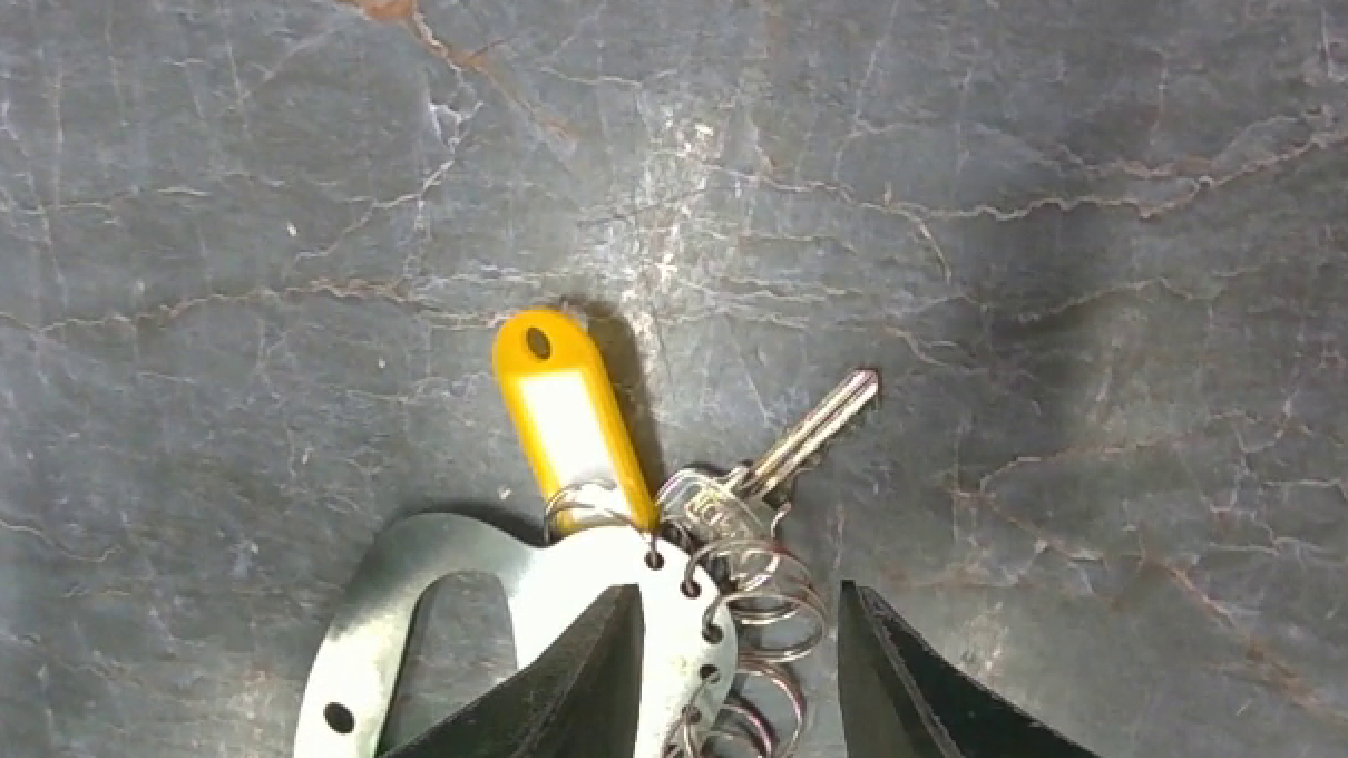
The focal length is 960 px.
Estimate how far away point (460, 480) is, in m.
0.188
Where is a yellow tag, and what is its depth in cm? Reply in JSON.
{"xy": [549, 364], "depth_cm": 16.6}
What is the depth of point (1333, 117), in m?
0.134
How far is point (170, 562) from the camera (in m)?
0.214
